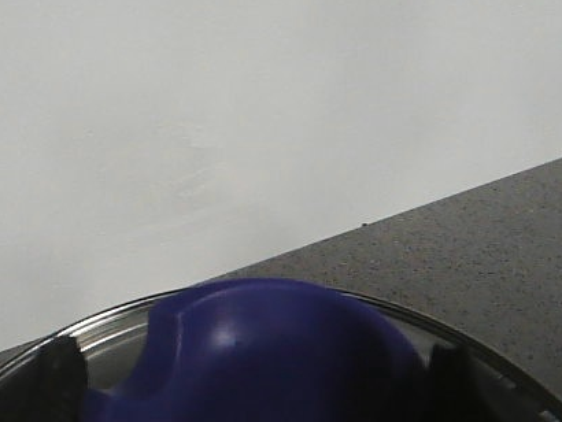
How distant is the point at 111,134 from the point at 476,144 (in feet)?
1.007

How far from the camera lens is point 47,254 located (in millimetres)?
386

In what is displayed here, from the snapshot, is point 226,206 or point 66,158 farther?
point 226,206

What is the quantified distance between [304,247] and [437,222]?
108mm

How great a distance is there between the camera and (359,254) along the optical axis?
0.485 m

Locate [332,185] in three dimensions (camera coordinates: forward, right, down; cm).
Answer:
(48.4, 3.7, -1.8)

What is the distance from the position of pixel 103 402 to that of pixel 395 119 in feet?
1.321

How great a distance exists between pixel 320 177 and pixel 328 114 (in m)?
0.047

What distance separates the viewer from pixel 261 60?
0.401 meters

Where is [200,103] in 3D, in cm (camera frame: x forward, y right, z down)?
(39.3, -4.7, -6.3)

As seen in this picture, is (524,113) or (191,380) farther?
(524,113)

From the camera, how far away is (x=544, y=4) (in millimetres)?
512

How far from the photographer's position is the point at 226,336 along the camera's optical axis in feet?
0.422

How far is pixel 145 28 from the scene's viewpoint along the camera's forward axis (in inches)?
13.91

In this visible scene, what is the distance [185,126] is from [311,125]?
0.093m

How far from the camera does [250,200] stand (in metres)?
0.449

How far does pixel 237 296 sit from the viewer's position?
0.436ft

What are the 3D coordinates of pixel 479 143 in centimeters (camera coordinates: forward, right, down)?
(54.8, 15.9, -5.5)

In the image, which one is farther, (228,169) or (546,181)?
(546,181)

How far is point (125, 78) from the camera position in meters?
0.361

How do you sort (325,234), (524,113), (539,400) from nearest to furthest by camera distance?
(539,400)
(325,234)
(524,113)

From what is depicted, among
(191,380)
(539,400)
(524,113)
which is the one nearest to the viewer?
(191,380)

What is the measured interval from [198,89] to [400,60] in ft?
0.499
